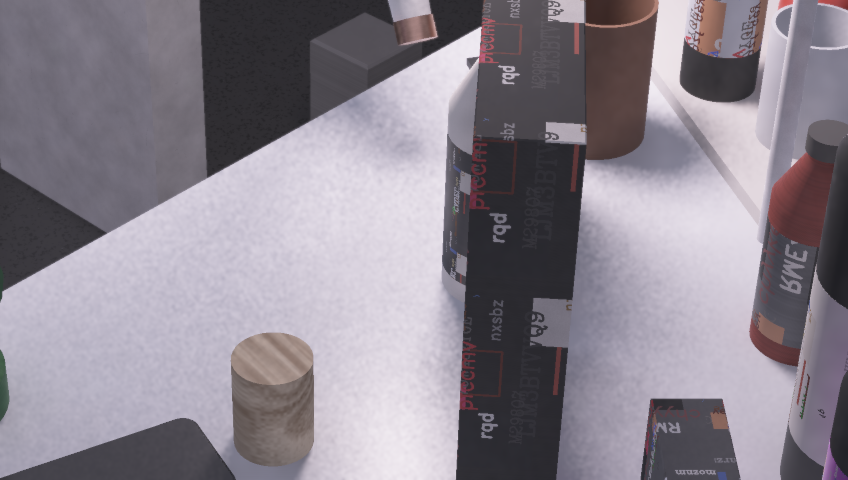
how wide would u say the cylinder is

~0.05 meters

The cylinder — how long is it?

~0.08 meters

Between the bottle @ (793, 246) and the cylinder @ (273, 398), how far is it?

~0.34 meters

